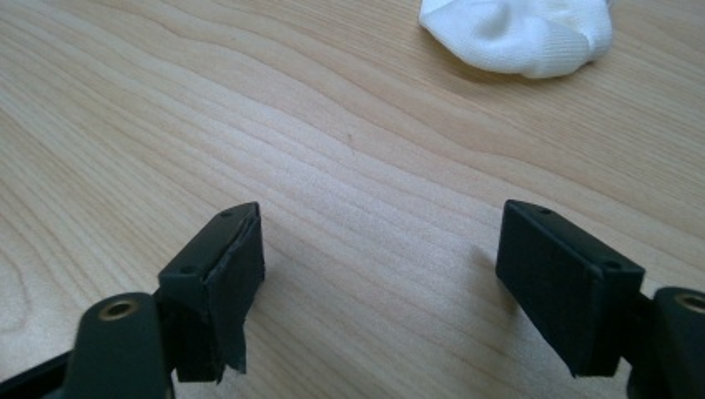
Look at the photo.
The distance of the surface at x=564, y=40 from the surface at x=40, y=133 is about 199 millimetres.
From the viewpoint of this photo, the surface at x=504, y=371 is 93 millimetres away.
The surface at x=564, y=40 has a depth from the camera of 136 millimetres.
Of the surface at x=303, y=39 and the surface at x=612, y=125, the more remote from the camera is the surface at x=303, y=39.
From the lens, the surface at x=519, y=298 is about 89 millimetres away.
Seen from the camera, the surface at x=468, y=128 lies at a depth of 134 millimetres.
